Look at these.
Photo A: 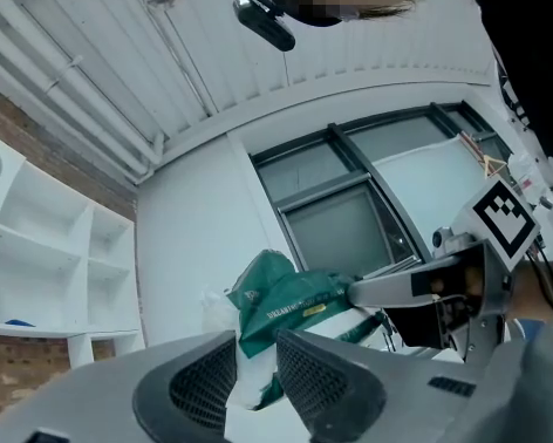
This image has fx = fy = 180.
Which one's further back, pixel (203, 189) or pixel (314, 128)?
pixel (314, 128)
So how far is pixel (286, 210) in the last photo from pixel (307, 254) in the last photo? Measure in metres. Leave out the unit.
0.39
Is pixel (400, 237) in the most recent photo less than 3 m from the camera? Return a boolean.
True
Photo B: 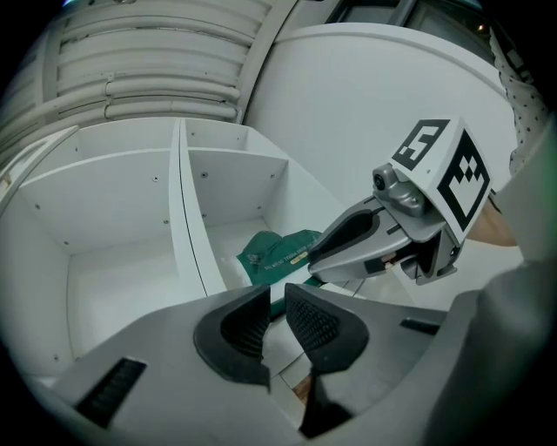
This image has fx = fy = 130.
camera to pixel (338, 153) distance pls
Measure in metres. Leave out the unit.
0.57
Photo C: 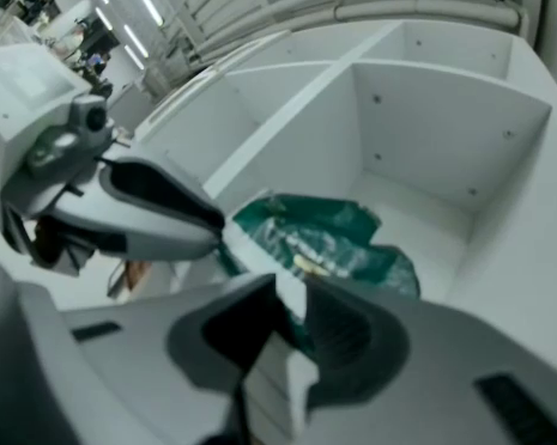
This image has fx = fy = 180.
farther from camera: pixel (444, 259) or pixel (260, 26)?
pixel (260, 26)
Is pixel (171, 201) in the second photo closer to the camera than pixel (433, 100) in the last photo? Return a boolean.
True
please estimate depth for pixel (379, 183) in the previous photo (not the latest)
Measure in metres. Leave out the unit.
0.11
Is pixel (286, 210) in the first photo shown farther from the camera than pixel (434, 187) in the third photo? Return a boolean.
True
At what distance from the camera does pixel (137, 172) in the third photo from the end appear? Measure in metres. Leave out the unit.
1.22
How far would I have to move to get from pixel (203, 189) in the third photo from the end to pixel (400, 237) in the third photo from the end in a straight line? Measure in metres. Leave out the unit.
1.57
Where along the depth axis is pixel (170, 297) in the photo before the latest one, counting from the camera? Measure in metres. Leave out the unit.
0.23
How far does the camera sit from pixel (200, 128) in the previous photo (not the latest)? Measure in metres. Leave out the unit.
0.38
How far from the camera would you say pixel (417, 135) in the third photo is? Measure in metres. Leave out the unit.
0.21
